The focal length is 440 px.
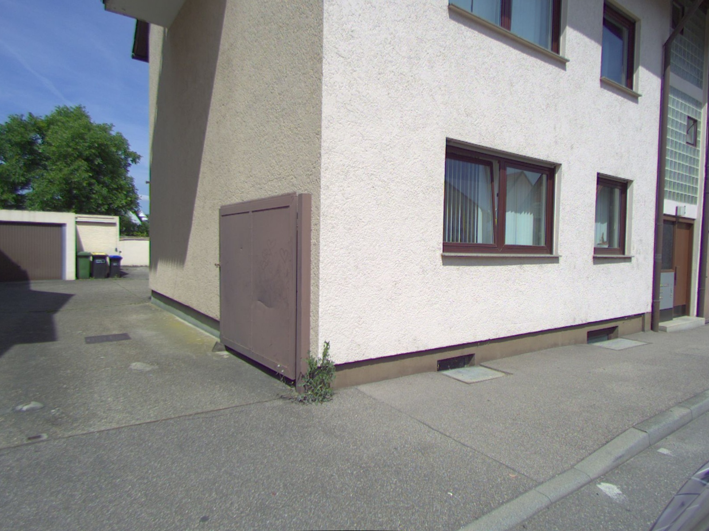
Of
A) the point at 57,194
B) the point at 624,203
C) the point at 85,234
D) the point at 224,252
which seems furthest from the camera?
the point at 57,194

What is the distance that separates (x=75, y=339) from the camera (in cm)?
671

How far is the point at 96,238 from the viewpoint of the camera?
18.6 metres

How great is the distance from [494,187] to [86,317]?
8158 mm

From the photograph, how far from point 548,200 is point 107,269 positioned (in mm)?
18394

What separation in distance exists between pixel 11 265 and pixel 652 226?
1999 centimetres

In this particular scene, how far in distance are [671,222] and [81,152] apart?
3545 centimetres

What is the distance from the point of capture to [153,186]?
1059 cm

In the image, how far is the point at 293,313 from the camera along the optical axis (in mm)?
4445

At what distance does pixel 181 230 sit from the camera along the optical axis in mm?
8449

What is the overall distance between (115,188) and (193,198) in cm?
3212

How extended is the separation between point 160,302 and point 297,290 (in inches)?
279

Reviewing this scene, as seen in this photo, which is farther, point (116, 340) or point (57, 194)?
point (57, 194)

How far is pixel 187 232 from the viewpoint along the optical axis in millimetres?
8103

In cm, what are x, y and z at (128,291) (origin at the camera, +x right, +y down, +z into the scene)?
(-699, 78, 1355)

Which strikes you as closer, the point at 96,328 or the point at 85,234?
the point at 96,328

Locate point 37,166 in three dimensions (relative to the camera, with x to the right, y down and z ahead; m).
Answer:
(-24.02, -7.26, 33.01)

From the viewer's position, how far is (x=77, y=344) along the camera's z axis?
6.30m

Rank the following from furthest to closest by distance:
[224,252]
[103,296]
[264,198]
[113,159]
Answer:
[113,159]
[103,296]
[224,252]
[264,198]

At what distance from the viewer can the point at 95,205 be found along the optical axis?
3272 cm

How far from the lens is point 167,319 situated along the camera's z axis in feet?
28.1

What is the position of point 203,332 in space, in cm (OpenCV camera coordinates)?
(-250, 105, 724)

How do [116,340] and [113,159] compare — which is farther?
[113,159]
